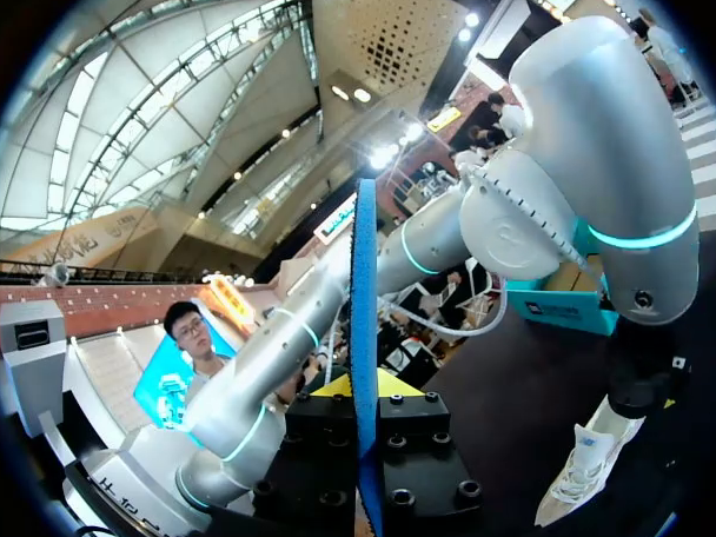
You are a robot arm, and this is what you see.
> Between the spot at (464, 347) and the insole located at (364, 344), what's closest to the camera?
I'd say the insole located at (364, 344).
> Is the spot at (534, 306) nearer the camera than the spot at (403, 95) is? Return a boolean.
true
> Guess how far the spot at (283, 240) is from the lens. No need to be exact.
Looks like 7.3 m.
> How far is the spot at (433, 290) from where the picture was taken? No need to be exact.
2.7 m, roughly.
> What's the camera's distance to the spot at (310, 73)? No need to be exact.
Depth: 4.5 m.
